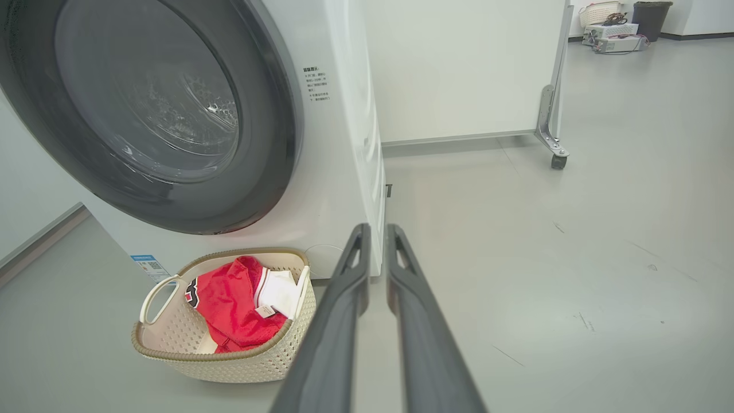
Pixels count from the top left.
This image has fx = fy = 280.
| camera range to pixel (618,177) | 80.7cm. |
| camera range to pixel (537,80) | 87.7cm. |
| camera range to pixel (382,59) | 87.6cm. |
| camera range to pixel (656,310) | 48.2cm. |
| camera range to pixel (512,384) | 43.2cm. |
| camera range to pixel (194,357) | 41.0cm. |
